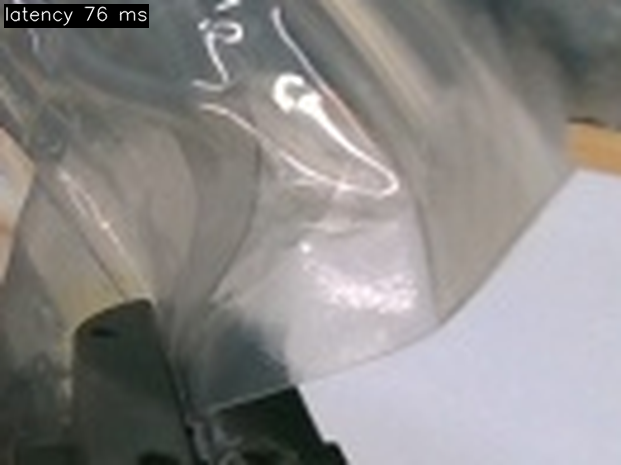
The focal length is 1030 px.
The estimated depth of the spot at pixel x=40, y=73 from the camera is 0.130m.
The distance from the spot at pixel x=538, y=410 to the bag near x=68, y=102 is 0.300m.
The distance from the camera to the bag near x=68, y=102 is 0.127m.
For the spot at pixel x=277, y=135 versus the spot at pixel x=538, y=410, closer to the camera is the spot at pixel x=277, y=135.
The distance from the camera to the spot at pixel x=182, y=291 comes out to 0.112m.
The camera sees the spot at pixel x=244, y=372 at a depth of 0.100m.
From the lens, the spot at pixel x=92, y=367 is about 0.094m away.
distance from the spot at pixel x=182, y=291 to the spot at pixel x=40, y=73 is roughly 0.038m
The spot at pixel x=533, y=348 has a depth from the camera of 0.427m.
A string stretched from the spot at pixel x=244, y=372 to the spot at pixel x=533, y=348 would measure 0.341m.
